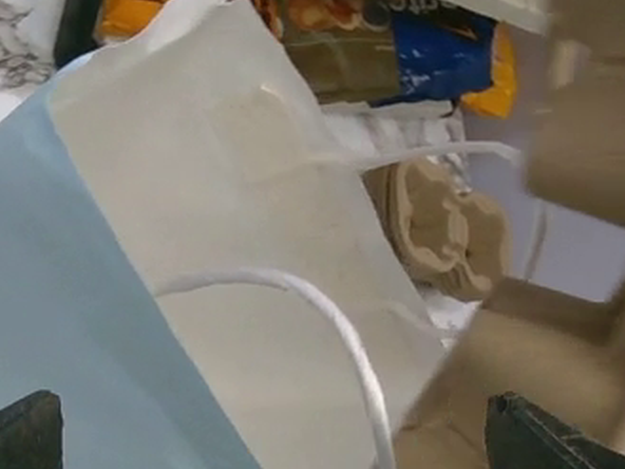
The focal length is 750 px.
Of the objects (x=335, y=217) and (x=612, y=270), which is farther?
(x=612, y=270)

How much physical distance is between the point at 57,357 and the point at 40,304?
0.03m

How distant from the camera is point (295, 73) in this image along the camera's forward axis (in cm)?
30.3

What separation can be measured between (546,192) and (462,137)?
81.3 cm

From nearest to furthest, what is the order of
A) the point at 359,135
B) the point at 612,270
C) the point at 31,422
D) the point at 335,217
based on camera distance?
the point at 31,422
the point at 335,217
the point at 359,135
the point at 612,270

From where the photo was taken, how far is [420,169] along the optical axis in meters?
0.71

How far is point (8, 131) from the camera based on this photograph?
0.720 feet

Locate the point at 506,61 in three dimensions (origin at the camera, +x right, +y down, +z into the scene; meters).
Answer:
(0.239, -0.211, 0.945)

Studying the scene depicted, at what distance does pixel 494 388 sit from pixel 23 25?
0.45 meters

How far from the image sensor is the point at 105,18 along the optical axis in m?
0.52

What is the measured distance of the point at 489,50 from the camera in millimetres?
833

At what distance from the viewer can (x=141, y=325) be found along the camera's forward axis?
0.23m

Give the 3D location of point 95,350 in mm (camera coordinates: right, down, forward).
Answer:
(-75, 40, 253)

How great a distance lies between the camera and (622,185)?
15.8 centimetres

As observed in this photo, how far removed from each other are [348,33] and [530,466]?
621 mm

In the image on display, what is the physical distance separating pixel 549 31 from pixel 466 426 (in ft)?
0.32

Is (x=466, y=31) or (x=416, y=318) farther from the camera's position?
(x=466, y=31)

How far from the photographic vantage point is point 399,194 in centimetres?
67.3

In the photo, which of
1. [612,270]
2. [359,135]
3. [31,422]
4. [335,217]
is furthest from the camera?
[612,270]

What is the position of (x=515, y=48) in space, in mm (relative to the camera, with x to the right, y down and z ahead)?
(259, -235, 976)

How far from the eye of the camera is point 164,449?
0.27 meters

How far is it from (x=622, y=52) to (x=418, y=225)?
1.930ft
